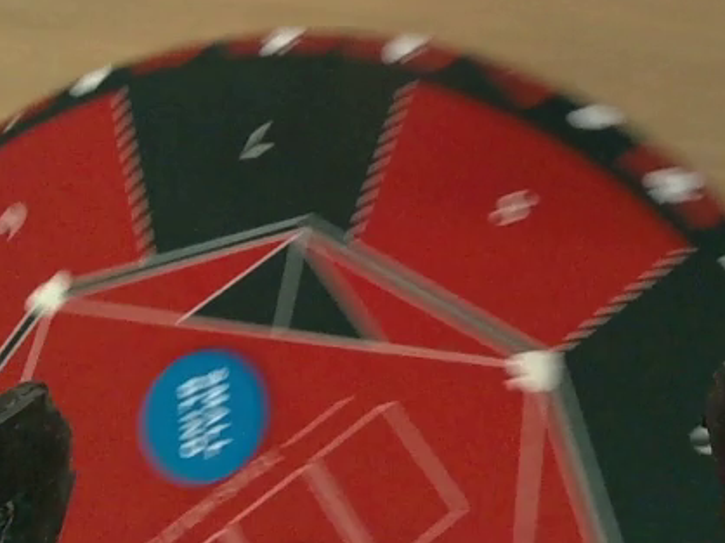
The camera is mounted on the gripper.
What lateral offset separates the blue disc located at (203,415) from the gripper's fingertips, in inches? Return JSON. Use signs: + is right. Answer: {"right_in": -2.7}
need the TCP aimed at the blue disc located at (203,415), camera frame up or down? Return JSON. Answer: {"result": "down"}
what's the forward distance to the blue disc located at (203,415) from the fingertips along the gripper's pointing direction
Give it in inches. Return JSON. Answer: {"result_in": 4.8}
